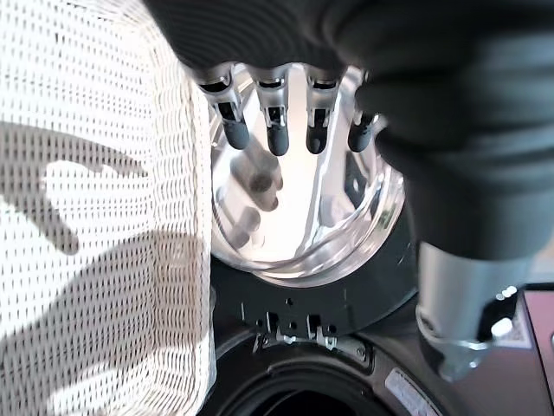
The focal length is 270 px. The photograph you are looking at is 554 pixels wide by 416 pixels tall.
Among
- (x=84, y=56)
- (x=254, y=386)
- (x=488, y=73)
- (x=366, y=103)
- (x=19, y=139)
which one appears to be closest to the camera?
(x=488, y=73)

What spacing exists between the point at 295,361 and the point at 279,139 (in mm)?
315

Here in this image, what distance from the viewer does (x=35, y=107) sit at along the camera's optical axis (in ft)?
0.742

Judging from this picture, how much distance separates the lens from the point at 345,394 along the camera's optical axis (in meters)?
0.326

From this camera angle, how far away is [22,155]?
22.0 cm

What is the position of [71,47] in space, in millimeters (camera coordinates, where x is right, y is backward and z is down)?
(-194, -246, -160)

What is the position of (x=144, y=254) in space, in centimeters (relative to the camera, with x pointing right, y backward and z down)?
(-15.7, -30.7, 3.6)

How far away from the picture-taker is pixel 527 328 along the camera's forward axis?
28.3 centimetres

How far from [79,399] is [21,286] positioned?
125 mm

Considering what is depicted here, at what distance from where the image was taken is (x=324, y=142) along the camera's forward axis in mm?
180

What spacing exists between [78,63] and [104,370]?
0.983 feet

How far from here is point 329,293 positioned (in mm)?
329

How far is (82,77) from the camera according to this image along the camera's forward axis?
25.3 centimetres

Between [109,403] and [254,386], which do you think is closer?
[109,403]

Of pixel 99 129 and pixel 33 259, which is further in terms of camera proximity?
pixel 99 129

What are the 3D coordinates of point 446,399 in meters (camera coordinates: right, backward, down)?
(0.162, -0.269, 0.176)

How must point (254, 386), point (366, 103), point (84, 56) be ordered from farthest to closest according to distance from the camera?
point (254, 386) > point (84, 56) > point (366, 103)

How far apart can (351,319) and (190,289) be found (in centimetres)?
19.1

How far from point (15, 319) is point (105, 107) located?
0.667 feet

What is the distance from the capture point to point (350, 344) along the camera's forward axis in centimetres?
34.3

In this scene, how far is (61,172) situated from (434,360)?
30.5cm

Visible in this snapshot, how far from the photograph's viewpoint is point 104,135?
0.269 m

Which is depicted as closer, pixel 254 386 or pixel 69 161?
pixel 69 161
